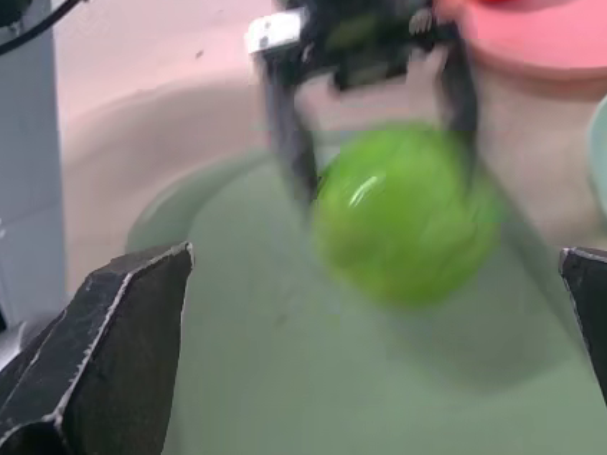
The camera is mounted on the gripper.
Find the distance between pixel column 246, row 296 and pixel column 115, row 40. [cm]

approximately 28.5 centimetres

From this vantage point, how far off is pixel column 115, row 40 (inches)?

approximately 18.1 inches

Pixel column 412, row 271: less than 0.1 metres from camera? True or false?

false

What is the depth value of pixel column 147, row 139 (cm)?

approximately 37.6 centimetres

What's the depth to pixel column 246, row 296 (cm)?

approximately 28.0 centimetres

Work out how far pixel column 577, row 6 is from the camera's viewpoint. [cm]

approximately 39.0 centimetres

